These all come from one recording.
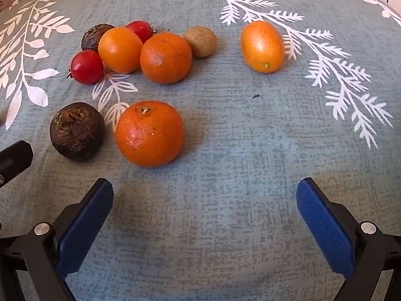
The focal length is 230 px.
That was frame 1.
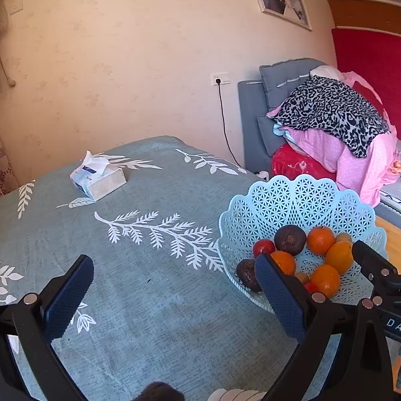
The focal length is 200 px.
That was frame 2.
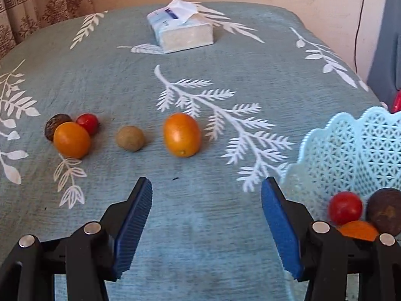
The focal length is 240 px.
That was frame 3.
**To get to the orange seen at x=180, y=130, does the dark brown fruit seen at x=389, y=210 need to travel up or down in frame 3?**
up

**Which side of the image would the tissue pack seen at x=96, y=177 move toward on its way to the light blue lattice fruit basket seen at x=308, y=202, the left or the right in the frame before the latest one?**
right

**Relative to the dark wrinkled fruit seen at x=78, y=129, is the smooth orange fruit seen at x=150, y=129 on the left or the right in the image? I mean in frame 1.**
right

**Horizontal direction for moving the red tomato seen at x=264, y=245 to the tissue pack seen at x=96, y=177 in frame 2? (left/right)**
left

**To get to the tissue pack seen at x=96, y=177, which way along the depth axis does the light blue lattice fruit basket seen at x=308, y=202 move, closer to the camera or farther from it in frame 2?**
farther

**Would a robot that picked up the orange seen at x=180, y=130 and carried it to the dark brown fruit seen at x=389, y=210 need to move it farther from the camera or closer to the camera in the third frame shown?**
closer

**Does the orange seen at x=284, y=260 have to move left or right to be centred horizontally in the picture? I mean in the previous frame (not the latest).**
left

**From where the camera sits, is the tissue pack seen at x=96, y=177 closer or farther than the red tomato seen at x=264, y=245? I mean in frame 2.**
farther

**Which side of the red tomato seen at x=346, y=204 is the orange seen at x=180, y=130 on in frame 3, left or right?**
left

